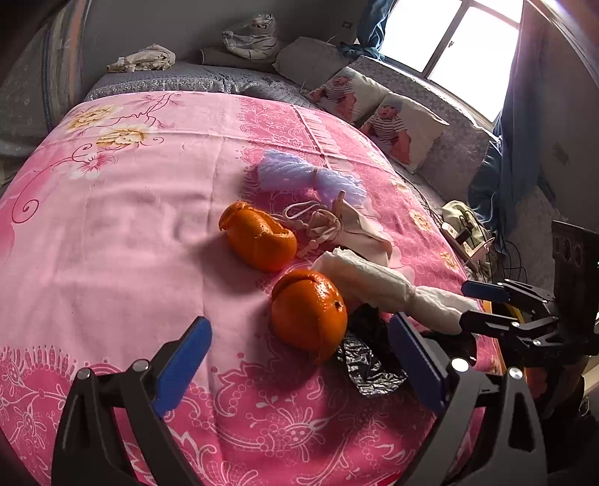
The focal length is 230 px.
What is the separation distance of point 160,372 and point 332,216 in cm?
19.0

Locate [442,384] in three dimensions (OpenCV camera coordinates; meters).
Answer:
(0.050, 0.046, 0.060)

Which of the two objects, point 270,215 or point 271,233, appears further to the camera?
point 270,215

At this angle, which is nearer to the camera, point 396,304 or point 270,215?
point 396,304

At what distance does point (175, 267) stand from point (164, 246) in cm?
2.3

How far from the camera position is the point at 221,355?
131mm

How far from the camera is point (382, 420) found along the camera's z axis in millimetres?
132

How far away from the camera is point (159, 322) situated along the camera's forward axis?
0.13m

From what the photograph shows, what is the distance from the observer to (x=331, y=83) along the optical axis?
1136mm

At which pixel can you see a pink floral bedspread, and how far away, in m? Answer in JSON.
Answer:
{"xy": [124, 239], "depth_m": 0.151}

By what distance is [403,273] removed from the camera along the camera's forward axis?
241 mm

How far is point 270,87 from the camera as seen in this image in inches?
43.57

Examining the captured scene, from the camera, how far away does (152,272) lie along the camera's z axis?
0.15m

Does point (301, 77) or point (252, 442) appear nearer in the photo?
point (252, 442)

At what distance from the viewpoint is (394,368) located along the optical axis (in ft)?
0.48

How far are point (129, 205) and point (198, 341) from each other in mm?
161

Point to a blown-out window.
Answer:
(464, 45)

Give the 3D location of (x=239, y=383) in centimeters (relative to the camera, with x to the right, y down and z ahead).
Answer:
(-3.7, 8.0, 12.4)

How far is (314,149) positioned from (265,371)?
33.7 centimetres

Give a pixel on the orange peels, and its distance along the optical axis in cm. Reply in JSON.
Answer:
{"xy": [258, 239], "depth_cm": 16.9}
